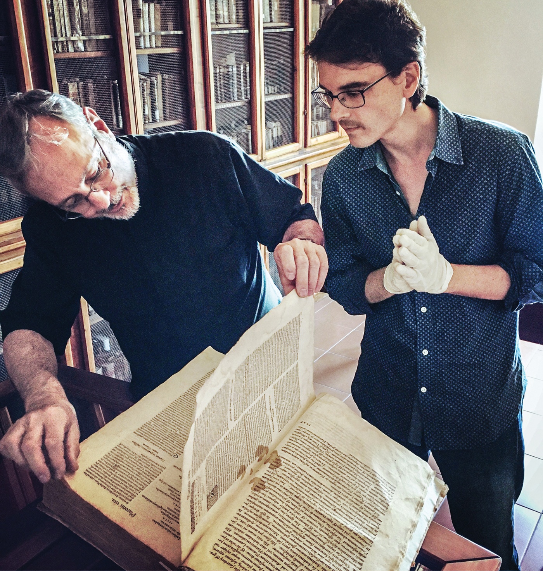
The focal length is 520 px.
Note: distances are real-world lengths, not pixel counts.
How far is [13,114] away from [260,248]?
222 cm

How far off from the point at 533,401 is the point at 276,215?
6.56 feet

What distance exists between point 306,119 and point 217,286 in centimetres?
236

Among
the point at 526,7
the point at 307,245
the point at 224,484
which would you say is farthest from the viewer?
the point at 526,7

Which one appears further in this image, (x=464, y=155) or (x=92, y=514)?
(x=464, y=155)

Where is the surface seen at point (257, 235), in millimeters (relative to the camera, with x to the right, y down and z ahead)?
(-37, -130, 1360)

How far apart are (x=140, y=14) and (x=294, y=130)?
1300 mm

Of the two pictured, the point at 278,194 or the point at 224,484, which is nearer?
the point at 224,484

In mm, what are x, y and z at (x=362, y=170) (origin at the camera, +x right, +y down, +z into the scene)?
(200, -253, 1149)

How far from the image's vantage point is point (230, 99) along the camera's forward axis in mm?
2834

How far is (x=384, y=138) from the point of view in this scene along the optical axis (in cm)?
112

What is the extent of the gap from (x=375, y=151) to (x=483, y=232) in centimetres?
29

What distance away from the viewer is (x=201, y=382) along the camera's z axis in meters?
0.94

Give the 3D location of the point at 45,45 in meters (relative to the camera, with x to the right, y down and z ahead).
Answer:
(-0.82, -0.87, 1.90)

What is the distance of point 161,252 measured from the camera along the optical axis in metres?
1.27

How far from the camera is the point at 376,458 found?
0.79 metres

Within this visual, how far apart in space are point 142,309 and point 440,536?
80 cm

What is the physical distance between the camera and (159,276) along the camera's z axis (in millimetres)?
1259

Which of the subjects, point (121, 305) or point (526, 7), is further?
point (526, 7)

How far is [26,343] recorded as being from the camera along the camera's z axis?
1096mm

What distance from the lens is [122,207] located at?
1200 millimetres

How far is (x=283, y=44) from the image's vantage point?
3123 mm

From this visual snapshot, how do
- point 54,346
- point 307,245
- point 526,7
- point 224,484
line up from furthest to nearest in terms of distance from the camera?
point 526,7 > point 54,346 > point 307,245 > point 224,484
